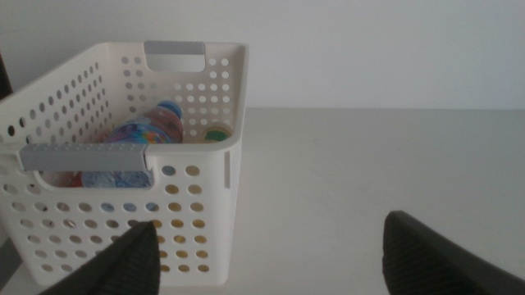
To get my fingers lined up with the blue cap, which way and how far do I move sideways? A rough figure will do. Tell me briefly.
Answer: Something like 5 inches to the left.
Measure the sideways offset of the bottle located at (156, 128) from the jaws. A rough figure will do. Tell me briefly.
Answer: For the bottle located at (156, 128): 4 inches to the left.
